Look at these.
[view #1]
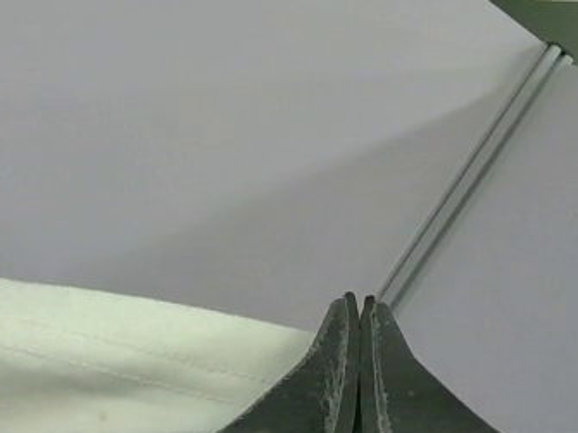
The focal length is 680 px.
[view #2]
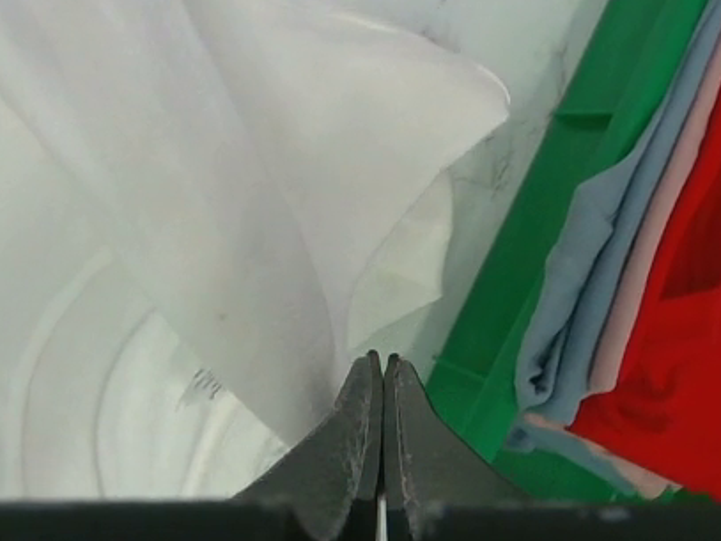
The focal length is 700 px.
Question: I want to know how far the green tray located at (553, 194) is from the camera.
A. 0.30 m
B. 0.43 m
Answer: A

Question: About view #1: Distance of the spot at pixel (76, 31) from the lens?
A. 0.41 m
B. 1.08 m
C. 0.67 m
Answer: C

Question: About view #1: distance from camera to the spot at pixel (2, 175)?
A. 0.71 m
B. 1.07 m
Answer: A

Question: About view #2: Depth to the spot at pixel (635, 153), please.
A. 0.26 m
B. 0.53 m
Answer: A

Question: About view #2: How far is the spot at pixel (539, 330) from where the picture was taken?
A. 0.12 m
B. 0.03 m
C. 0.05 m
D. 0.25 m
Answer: D

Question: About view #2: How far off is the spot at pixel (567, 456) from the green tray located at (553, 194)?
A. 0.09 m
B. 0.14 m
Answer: B

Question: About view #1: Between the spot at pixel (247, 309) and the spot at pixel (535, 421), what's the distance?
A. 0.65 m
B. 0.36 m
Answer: B

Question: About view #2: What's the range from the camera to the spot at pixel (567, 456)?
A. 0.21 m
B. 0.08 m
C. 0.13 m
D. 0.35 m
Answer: D

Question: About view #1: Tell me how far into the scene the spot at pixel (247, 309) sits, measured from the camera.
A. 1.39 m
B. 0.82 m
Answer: B

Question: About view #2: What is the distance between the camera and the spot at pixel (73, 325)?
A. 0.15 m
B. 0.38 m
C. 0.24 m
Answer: C

